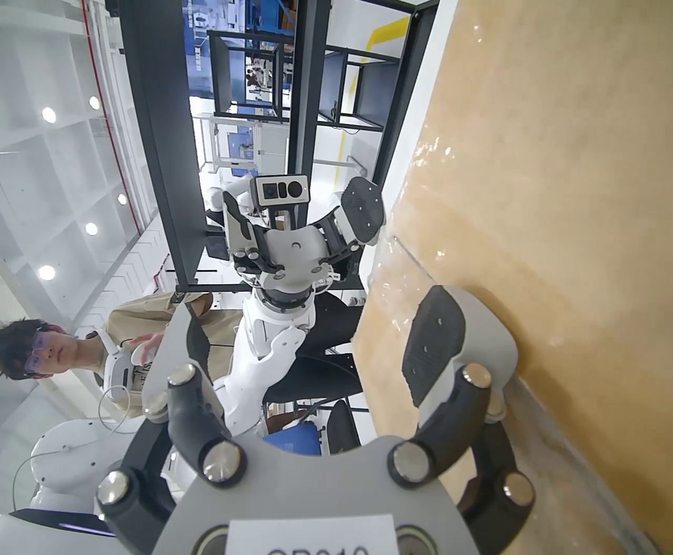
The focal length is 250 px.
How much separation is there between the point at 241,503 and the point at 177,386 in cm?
3.5

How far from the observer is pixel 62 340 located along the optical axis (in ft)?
2.472

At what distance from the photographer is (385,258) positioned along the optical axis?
17.8cm

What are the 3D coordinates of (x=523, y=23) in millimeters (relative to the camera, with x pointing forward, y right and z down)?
(82, 73, -94)

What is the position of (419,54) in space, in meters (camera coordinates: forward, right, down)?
(0.683, 0.261, -0.632)

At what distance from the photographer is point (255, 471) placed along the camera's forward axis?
0.178 feet

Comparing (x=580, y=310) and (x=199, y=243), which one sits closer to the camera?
(x=580, y=310)

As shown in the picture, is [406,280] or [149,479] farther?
[406,280]

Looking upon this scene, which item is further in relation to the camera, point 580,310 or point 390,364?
point 390,364

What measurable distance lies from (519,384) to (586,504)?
39 mm

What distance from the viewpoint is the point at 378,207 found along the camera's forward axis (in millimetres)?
205

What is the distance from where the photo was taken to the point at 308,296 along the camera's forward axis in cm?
30.8

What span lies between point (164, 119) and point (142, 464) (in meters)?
0.695

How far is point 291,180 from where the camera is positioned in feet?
0.970

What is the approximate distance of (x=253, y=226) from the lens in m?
0.215

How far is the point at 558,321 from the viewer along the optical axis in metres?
0.078

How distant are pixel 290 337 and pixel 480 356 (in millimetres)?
304
